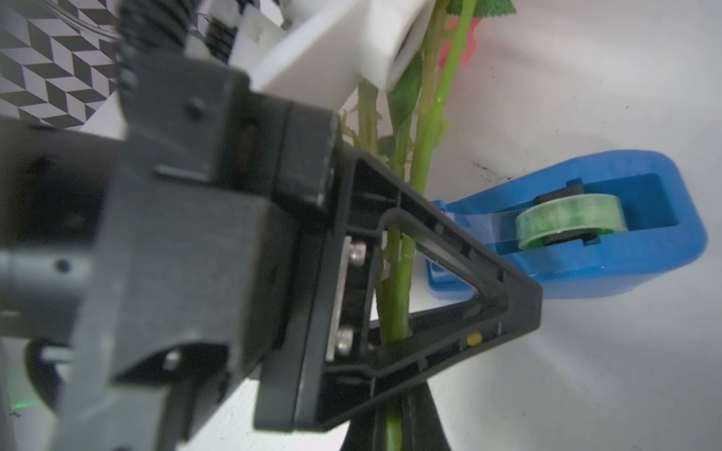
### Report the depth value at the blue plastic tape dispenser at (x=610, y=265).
4.1 inches

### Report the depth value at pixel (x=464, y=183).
7.0 inches

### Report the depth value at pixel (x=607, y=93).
6.7 inches

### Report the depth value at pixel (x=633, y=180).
4.4 inches

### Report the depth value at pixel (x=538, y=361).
5.3 inches

